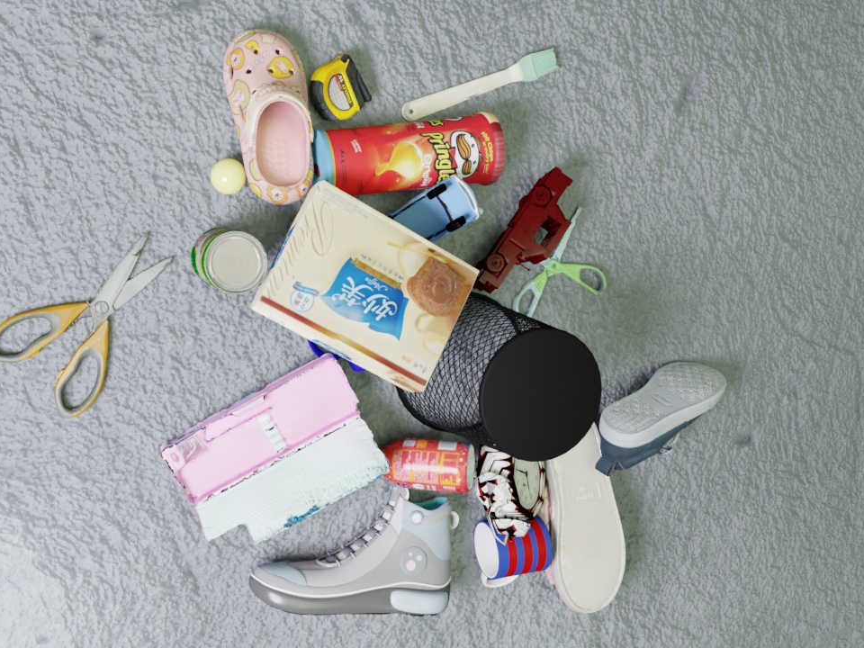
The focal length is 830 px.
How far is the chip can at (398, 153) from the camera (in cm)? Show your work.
Edge pixels: (316, 167), (505, 146)
Real size parallel to the image plane ≈ 22.2 cm
Apparent size = √((505 − 316)² + (167 − 146)²) = 190 px
Distance = focal length × real size / apparent size = 830 × 22.2 / 190 = 97.0 cm
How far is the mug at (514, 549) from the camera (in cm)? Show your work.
Edge pixels: (474, 551), (554, 551)
Real size parallel to the image plane ≈ 10.5 cm
Apparent size = 554 − 474 = 80 px
Distance = focal length × real size / apparent size = 830 × 10.5 / 80 = 108.9 cm
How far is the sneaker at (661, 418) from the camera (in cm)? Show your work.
Edge pixels: (596, 468), (723, 374)
Real size parallel to the image plane ≈ 21.2 cm
Apparent size = √((723 − 596)² + (468 − 374)²) = 158 px
Distance = focal length × real size / apparent size = 830 × 21.2 / 158 = 111.4 cm
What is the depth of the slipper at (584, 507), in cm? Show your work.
Edge pixels: (591, 424), (593, 612)
Real size parallel to the image plane ≈ 25.4 cm
Apparent size = √((593 − 591)² + (612 − 424)²) = 188 px
Distance = focal length × real size / apparent size = 830 × 25.4 / 188 = 112.1 cm
